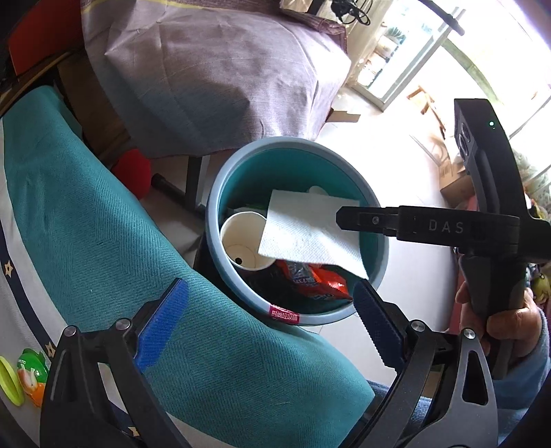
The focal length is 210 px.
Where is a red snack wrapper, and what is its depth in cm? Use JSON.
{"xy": [318, 283], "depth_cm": 20.1}
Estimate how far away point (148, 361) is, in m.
0.061
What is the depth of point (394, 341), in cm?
6.2
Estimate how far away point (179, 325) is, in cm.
11.5
